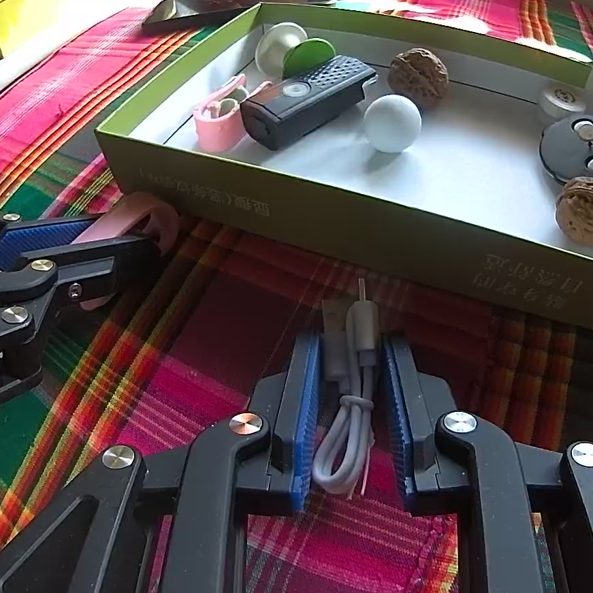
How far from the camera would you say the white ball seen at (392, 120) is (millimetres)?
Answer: Estimated at 175 millimetres.
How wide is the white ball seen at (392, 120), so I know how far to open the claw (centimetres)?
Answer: My estimate is 2.5 centimetres.
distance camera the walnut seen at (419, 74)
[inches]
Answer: That's 7.6 inches.
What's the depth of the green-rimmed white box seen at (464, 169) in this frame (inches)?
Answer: The green-rimmed white box seen at (464, 169) sits about 7.2 inches away.
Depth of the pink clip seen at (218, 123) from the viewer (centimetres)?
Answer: Maybe 17.5 centimetres.
